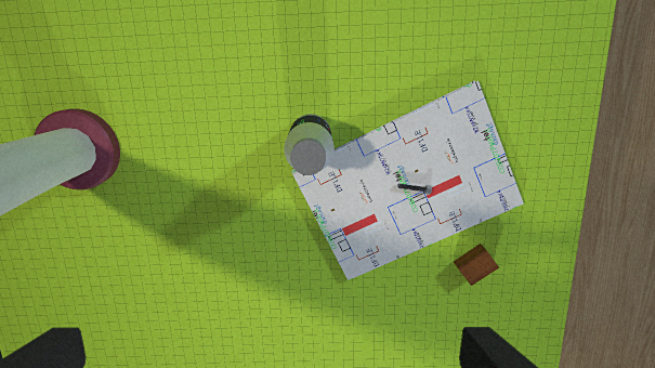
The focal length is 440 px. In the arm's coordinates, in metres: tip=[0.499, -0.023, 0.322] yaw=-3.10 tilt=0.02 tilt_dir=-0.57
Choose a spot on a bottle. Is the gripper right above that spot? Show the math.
Bottle: pixel (309, 146)
Going straight down, the gripper lands at: (303, 154)
Offset right in the picture ≈ 0.005 m
Offset up in the picture ≈ 0.007 m
Picture right, in the arm's axes = (cos(yaw), sin(yaw)) = (cos(-3.10), sin(-3.10)) = (-0.999, -0.042)
Picture up, in the arm's axes = (-sin(yaw), cos(yaw)) = (0.042, -0.999)
Move = offset right × picture right + offset up × picture up = 0.005 × (-0.999, -0.042) + 0.007 × (0.042, -0.999) = (-0.005, -0.007) m
Target = tip + move = (0.499, -0.023) + (-0.005, -0.007) = (0.494, -0.030) m
Distance to move = √((-0.005)² + (-0.007)²) = 0.009 m
Lined up (within 0.02 m)? 0.009 < 0.02, so yes
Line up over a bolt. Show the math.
Bolt: pixel (417, 188)
Going straight down, the gripper lands at: (303, 154)
Offset right in the picture ≈ 0.126 m
Offset up in the picture ≈ -0.060 m
Picture right, in the arm's axes = (cos(yaw), sin(yaw)) = (cos(-3.10), sin(-3.10)) = (-0.999, -0.042)
Picture up, in the arm's axes = (-sin(yaw), cos(yaw)) = (0.042, -0.999)
Move = offset right × picture right + offset up × picture up = 0.126 × (-0.999, -0.042) + (-0.060) × (0.042, -0.999) = (-0.128, 0.055) m
Target = tip + move = (0.499, -0.023) + (-0.128, 0.055) = (0.371, 0.032) m
Distance to move = √((-0.128)² + 0.055²) = 0.139 m
Lined up already (within 0.02 m)? 0.139 ≥ 0.02, so no
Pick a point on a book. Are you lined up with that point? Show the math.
Book: pixel (416, 156)
Going straight down, the gripper lands at: (303, 154)
Offset right in the picture ≈ 0.123 m
Offset up in the picture ≈ -0.025 m
Picture right, in the arm's axes = (cos(yaw), sin(yaw)) = (cos(-3.10), sin(-3.10)) = (-0.999, -0.042)
Picture up, in the arm's axes = (-sin(yaw), cos(yaw)) = (0.042, -0.999)
Move = offset right × picture right + offset up × picture up = 0.123 × (-0.999, -0.042) + (-0.025) × (0.042, -0.999) = (-0.124, 0.020) m
Target = tip + move = (0.499, -0.023) + (-0.124, 0.020) = (0.375, -0.003) m
Distance to move = √((-0.124)² + 0.020²) = 0.126 m
Lined up (within 0.02 m)? 0.126 ≥ 0.02, so no
